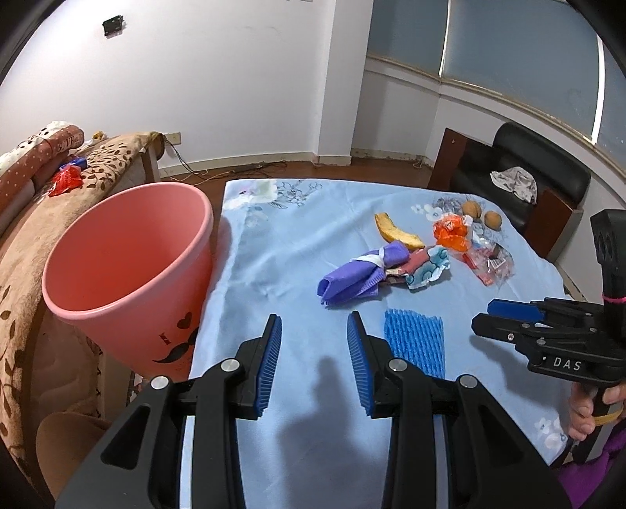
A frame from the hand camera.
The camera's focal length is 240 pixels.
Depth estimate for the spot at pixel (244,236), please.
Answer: Depth: 24.4 centimeters.
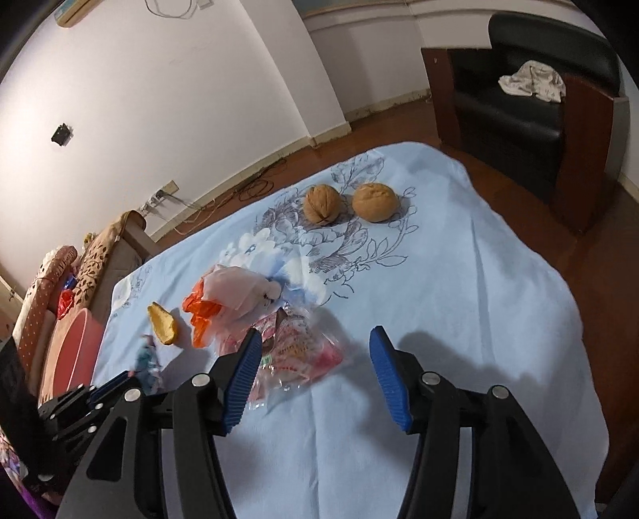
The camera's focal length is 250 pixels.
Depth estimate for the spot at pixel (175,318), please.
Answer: Depth: 23.0 centimeters.
